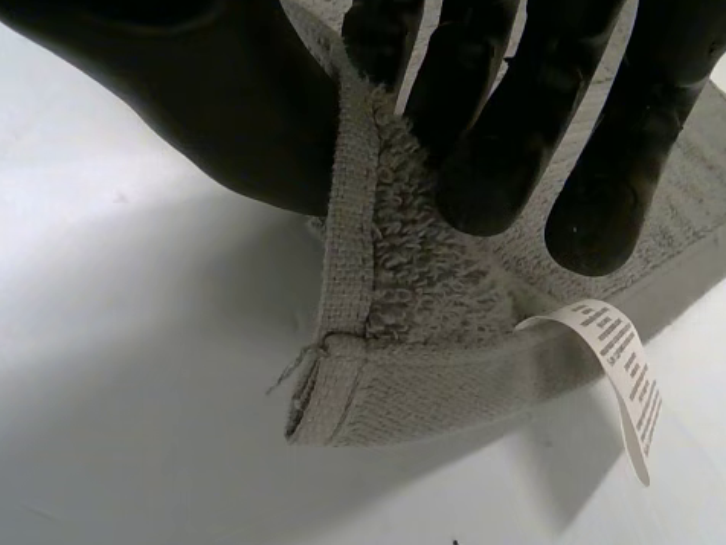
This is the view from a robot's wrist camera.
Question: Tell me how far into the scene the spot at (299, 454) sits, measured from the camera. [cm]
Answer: 13.2

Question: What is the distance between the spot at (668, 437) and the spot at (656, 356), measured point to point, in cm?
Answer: 2.9

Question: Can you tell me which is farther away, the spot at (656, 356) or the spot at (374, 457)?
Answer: spot at (656, 356)

